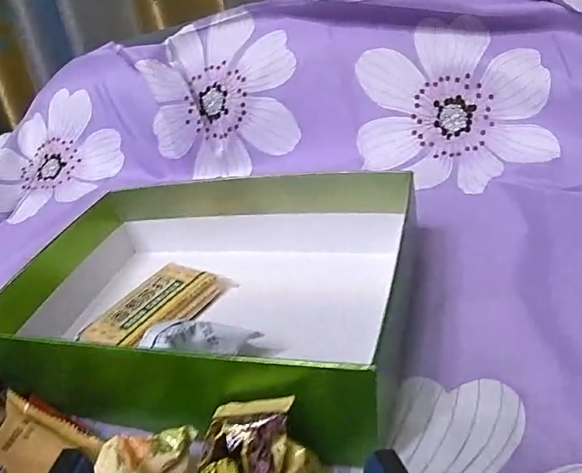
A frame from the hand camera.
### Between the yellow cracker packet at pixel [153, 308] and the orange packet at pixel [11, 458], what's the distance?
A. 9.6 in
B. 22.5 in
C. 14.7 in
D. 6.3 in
D

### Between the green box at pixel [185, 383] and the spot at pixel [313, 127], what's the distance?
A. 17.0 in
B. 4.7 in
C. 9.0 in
A

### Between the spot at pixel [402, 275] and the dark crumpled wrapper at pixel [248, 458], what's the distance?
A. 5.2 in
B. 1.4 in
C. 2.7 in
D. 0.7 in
A

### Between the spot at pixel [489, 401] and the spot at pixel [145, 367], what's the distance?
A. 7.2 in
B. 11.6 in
A

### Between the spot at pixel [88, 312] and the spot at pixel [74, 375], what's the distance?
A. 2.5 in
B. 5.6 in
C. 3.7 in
B

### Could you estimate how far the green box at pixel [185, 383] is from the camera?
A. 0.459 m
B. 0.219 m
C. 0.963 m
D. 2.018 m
B

